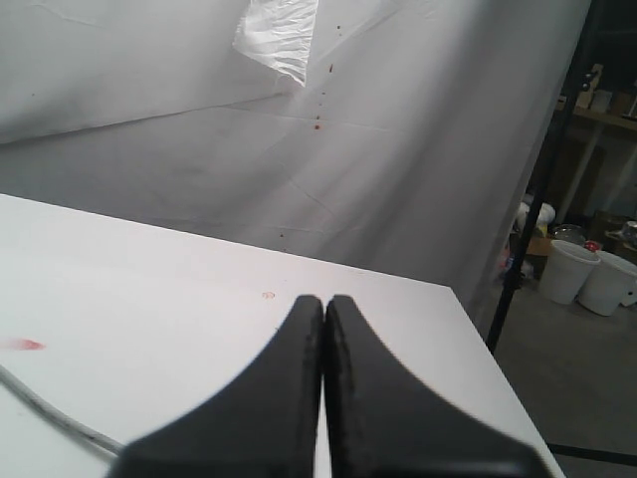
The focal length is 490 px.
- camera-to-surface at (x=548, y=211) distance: 2593mm.
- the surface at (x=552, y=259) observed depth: 2341mm.
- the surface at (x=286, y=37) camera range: 812mm.
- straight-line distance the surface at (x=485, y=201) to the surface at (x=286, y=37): 508mm.
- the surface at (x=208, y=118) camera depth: 911mm.
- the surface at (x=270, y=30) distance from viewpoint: 804mm.
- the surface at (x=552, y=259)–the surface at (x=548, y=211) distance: 355mm.
